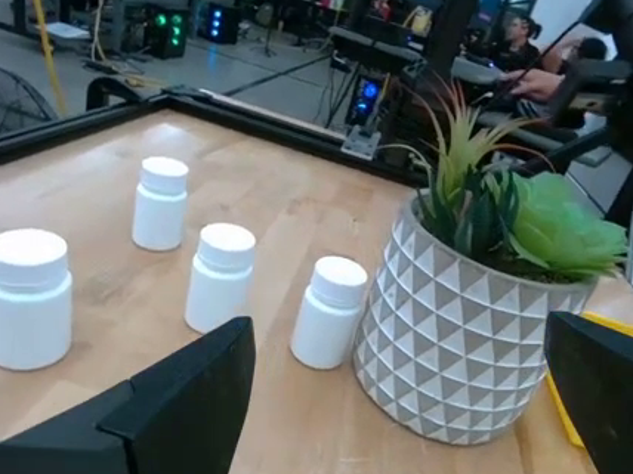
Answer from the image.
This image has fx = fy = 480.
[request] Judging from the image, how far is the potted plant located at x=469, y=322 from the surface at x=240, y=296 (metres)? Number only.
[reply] 0.152
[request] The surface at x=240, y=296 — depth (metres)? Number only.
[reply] 0.327
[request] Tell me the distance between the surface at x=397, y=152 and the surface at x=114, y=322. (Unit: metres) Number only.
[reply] 0.534
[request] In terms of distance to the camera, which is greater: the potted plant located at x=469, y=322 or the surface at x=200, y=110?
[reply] surface at x=200, y=110
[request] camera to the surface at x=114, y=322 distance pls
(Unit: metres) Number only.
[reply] 0.325
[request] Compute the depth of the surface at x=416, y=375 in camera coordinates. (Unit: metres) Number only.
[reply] 0.284
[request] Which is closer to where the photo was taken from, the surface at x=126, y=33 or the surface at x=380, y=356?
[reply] surface at x=380, y=356
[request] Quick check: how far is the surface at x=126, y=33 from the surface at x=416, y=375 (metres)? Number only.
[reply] 5.030
